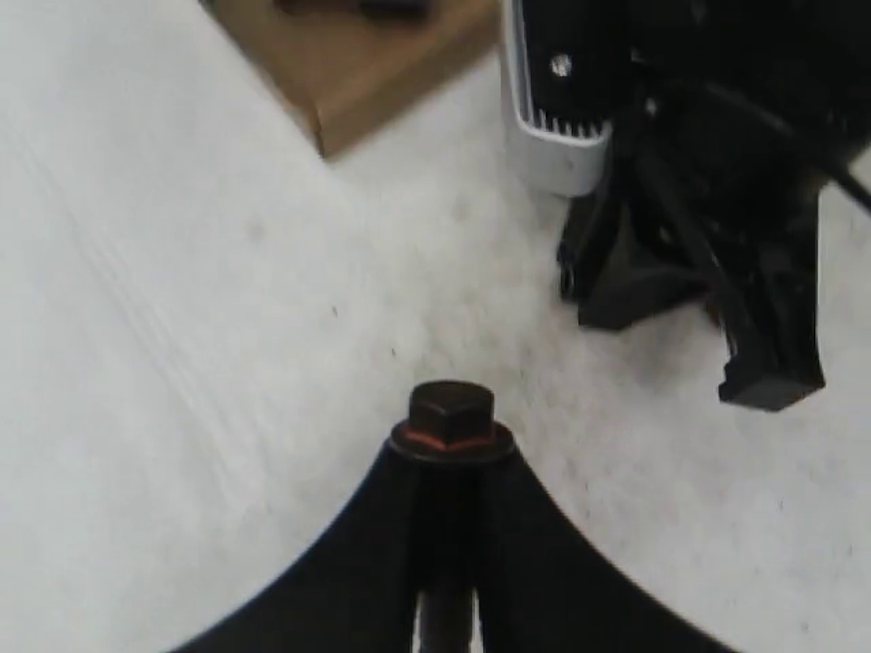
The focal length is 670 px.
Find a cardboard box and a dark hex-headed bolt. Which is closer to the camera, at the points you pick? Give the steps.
Cardboard box: pixel (346, 68), depth ≈ 44.0 cm
Dark hex-headed bolt: pixel (449, 411), depth ≈ 10.1 cm
Compare the depths: 10.1 < 44.0
Closer to the camera: dark hex-headed bolt
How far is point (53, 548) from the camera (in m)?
0.308
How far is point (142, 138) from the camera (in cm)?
42.1
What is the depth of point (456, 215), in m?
0.407
